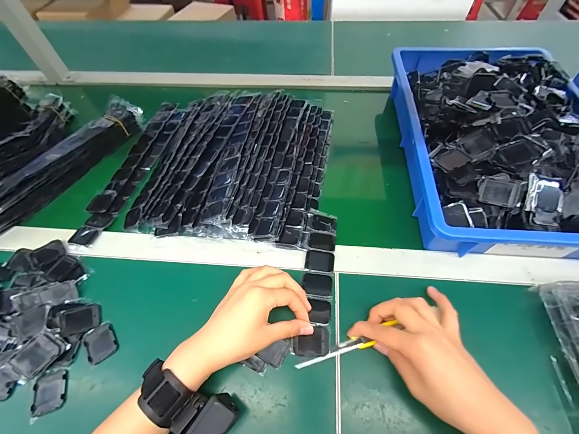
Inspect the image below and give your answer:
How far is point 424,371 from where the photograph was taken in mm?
247

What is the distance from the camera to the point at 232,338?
0.275 metres

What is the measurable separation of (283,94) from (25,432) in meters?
0.621

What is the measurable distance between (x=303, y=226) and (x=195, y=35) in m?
0.668

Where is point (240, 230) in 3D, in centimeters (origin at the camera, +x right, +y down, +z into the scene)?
(-6.9, 1.9, 38.7)

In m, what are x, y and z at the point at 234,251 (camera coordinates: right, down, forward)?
(-0.077, 0.049, 0.384)

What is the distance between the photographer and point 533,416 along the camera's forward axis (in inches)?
11.86

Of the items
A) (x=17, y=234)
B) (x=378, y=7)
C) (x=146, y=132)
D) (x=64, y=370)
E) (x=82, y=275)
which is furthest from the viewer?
(x=378, y=7)

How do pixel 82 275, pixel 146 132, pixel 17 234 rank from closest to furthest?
pixel 82 275 → pixel 17 234 → pixel 146 132

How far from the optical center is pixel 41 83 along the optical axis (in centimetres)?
65.7

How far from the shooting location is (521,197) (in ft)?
1.072

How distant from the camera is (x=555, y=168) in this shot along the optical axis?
33.9 cm

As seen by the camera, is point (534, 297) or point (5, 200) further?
point (5, 200)

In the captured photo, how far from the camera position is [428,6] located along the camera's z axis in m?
1.046

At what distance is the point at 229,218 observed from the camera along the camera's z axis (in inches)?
15.33

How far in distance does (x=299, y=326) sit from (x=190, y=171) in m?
0.309

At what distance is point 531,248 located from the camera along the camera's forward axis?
35.0 centimetres

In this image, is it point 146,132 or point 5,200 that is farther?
point 146,132

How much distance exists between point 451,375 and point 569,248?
0.853 feet

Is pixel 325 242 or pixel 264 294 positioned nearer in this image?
pixel 264 294

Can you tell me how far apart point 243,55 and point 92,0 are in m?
1.375

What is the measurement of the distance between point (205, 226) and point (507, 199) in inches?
15.56

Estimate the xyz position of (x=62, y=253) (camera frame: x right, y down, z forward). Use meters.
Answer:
(-0.327, 0.053, 0.391)
